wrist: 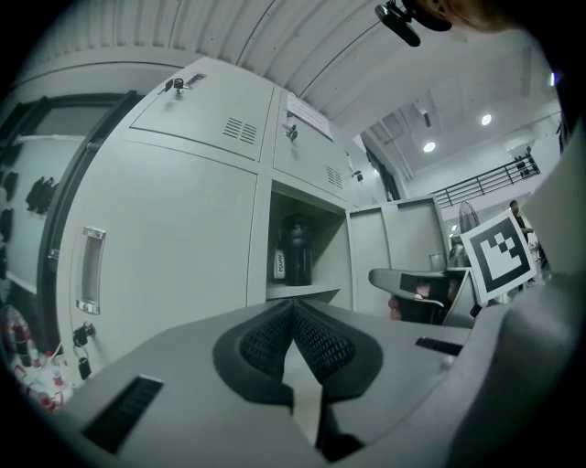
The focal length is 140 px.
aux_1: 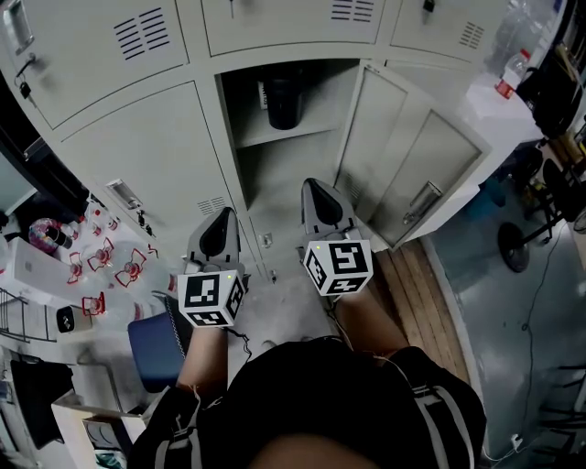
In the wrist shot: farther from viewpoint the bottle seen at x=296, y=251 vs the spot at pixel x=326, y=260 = The spot at pixel x=326, y=260
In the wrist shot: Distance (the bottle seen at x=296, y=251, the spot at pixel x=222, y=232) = 0.23 m
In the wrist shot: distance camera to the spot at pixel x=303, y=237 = 0.39 m
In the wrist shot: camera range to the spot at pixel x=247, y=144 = 0.25 m
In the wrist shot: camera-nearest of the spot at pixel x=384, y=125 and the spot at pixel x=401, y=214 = The spot at pixel x=401, y=214
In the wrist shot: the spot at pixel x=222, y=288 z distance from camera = 0.17 m
